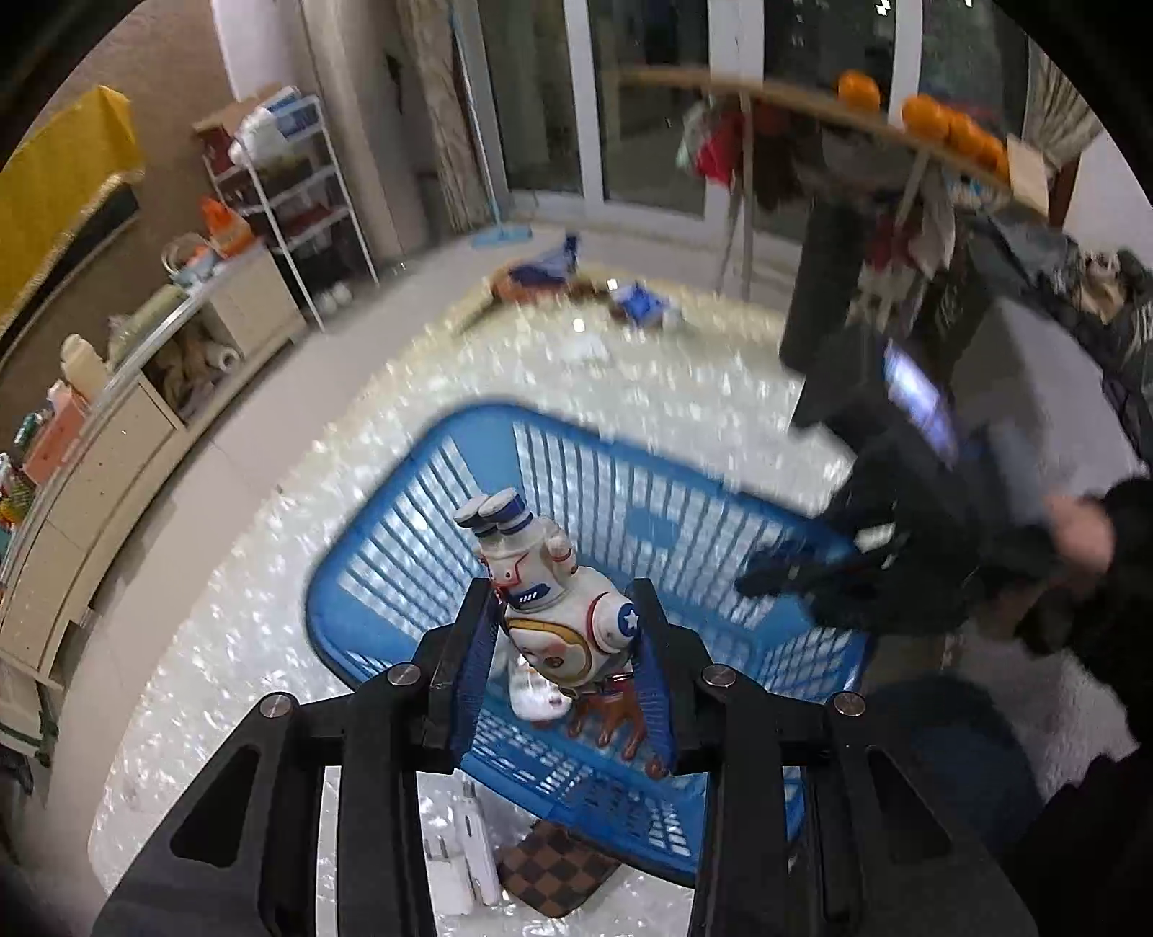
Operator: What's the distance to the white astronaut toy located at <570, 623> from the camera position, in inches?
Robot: 4.6 in
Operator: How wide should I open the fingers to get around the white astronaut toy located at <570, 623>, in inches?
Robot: 1.1 in
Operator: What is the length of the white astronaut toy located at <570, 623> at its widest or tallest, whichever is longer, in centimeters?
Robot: 6.5 cm
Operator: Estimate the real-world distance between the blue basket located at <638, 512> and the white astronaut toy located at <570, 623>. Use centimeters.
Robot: 14.8 cm
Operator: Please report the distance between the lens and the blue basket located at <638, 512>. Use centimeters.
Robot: 25.6 cm
